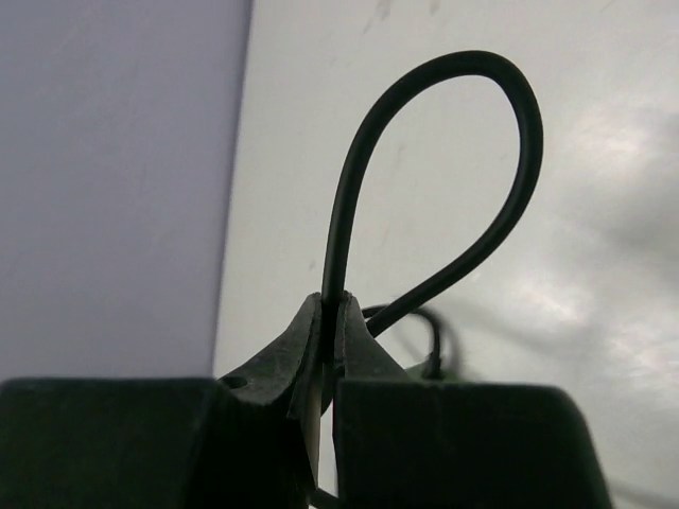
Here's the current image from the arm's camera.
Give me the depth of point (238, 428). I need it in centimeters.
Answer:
4.3 cm
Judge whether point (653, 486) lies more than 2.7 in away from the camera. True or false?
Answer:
true
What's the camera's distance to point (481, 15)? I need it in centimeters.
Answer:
22.1 cm
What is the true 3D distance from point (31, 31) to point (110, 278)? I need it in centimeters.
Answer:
27.2 cm
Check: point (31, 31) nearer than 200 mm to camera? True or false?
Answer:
false
